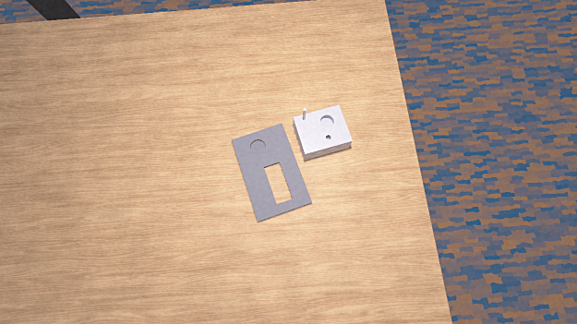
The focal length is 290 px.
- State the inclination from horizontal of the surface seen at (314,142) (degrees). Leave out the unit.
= 0
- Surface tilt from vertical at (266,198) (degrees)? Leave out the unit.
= 90
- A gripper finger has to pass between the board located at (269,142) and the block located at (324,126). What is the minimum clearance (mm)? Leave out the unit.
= 19
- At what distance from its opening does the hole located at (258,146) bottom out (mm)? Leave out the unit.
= 6
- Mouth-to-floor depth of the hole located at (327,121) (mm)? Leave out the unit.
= 16
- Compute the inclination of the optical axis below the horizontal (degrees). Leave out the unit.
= 73
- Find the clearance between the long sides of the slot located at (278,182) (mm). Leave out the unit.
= 39
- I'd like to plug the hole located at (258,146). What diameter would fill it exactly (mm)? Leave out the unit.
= 39
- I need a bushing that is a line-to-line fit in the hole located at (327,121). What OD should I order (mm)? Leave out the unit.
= 33
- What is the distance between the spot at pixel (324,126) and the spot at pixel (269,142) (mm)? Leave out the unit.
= 140
